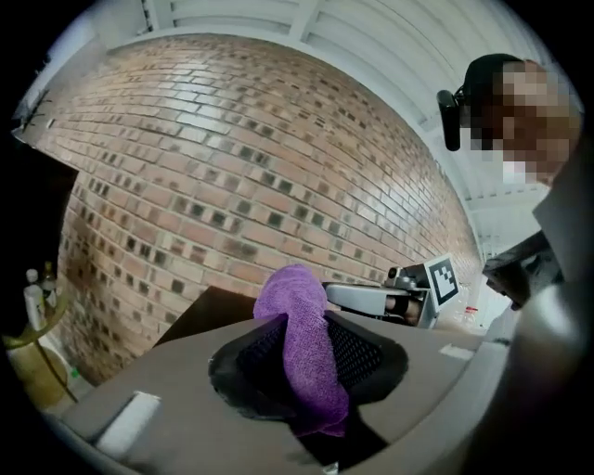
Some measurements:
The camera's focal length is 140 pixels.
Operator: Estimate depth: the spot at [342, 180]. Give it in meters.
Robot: about 0.534 meters
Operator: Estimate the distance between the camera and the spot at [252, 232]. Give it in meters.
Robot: about 0.423 meters
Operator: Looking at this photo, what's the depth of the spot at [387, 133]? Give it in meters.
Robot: about 0.664 meters
